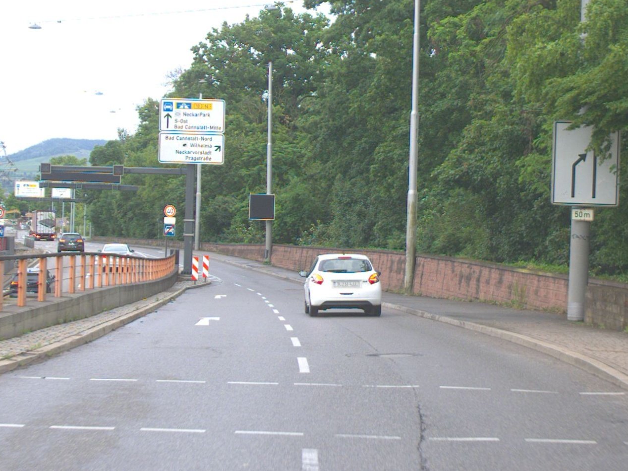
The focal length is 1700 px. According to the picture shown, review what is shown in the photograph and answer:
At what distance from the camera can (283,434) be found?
13.4m

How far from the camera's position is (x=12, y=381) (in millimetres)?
17687

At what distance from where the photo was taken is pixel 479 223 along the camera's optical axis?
58.4 m

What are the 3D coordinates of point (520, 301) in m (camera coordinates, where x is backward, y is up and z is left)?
(-45.63, -1.75, -5.52)

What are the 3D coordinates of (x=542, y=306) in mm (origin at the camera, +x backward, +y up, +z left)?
(-42318, -1746, -5662)

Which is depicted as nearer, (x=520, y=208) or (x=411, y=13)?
(x=520, y=208)

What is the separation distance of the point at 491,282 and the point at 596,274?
38.2ft

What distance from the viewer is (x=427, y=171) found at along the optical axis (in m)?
72.7

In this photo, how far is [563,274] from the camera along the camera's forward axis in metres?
45.0

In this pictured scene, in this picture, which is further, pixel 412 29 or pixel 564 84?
pixel 412 29

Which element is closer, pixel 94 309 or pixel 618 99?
pixel 618 99

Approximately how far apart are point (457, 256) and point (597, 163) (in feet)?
105

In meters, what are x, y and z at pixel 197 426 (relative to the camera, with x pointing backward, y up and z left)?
(-13.77, -1.54, 0.95)

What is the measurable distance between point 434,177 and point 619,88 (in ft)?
142

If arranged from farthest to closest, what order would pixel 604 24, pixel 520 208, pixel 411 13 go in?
pixel 411 13
pixel 520 208
pixel 604 24

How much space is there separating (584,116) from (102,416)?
16.7 m

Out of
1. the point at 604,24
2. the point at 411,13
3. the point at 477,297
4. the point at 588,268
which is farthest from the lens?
the point at 411,13

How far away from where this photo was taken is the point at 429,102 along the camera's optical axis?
2961 inches

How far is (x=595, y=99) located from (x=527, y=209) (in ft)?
56.1

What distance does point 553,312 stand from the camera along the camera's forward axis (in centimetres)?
4087

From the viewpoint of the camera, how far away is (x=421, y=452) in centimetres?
1223

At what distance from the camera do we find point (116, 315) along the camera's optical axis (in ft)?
114

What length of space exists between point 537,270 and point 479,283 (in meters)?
11.1
